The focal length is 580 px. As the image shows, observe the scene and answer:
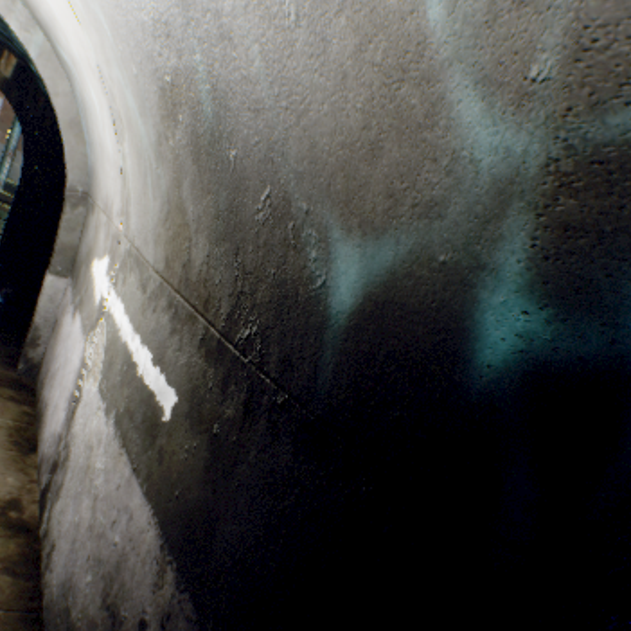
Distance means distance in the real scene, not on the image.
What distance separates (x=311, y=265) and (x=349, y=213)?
0.23 m

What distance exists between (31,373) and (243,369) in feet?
17.7

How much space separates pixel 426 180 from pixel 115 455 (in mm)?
2371

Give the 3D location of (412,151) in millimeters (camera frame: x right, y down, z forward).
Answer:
(192, -334, 1265)

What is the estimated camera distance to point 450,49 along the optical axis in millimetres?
1124

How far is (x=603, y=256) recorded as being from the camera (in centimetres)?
111

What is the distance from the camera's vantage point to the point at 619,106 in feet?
3.26

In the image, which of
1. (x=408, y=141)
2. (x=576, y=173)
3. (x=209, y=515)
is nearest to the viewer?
(x=576, y=173)

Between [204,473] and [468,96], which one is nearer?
[468,96]

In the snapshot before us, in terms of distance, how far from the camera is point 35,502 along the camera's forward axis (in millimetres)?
4215

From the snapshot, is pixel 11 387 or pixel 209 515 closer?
pixel 209 515

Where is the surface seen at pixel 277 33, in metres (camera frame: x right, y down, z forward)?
(-0.10, -0.68, 1.47)

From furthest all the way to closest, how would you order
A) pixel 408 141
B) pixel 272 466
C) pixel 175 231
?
pixel 175 231 → pixel 272 466 → pixel 408 141

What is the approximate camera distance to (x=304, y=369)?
1.70 m

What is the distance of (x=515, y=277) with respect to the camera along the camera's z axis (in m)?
1.20

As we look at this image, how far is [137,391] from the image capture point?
2907mm

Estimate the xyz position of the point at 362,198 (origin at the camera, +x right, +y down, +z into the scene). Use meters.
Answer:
(0.10, -0.27, 1.40)

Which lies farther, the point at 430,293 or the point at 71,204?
the point at 71,204

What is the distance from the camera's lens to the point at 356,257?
146 centimetres

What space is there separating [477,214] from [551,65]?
0.28 meters

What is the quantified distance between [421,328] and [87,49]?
3.46 m

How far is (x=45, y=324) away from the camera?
629cm

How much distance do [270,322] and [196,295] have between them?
2.25 feet
